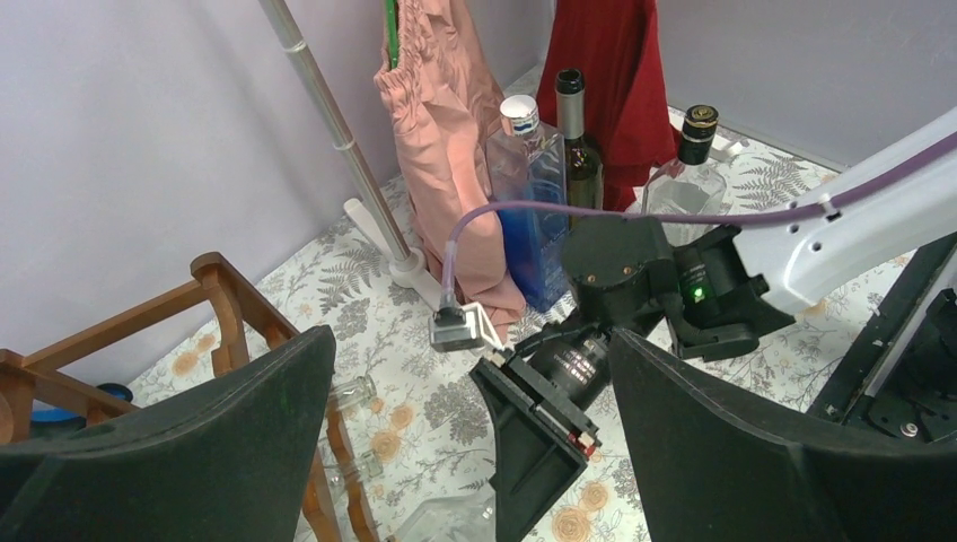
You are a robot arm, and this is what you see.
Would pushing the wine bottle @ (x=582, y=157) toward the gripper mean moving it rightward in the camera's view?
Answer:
No.
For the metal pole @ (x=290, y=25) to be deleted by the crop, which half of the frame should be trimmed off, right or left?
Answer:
Left.
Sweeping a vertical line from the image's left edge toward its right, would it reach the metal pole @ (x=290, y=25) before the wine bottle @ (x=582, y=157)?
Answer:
Yes.
